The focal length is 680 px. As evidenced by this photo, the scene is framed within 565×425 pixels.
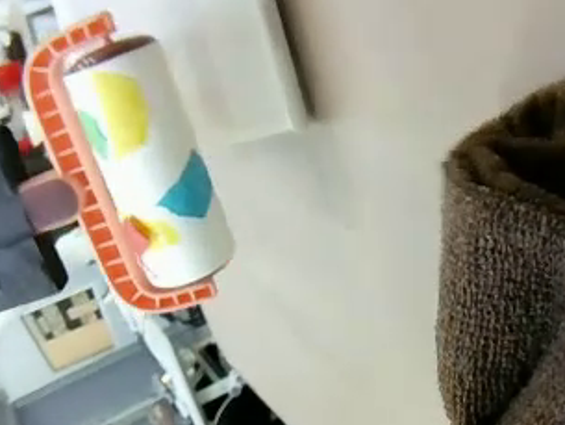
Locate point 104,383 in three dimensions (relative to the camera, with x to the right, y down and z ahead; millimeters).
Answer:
(-1450, 1333, 5190)

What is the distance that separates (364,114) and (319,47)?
0.039m

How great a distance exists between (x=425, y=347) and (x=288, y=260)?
0.154m

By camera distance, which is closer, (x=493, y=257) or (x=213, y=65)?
(x=493, y=257)

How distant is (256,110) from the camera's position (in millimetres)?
317

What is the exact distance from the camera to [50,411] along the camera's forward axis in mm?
5021

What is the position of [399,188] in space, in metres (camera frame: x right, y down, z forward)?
(0.049, -0.010, 0.280)

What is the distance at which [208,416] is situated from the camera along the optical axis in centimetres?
225.7

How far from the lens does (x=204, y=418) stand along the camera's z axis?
220.3 centimetres

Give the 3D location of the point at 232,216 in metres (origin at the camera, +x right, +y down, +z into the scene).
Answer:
(-0.039, 0.002, 0.529)

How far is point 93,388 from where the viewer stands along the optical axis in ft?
16.912

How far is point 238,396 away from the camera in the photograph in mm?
2281

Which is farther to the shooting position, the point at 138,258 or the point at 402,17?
the point at 138,258

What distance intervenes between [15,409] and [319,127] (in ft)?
17.577

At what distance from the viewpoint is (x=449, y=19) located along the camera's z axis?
0.685 ft

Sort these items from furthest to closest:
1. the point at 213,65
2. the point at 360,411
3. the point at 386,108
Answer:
1. the point at 360,411
2. the point at 213,65
3. the point at 386,108

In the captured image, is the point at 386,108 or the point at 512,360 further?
the point at 386,108

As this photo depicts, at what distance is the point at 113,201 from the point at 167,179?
0.081 ft

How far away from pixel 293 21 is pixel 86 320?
2680mm

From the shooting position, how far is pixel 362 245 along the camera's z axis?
1.099 ft

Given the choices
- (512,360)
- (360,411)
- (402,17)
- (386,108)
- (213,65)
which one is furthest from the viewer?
(360,411)

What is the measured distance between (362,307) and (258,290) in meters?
0.196

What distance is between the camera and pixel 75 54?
25.7 cm
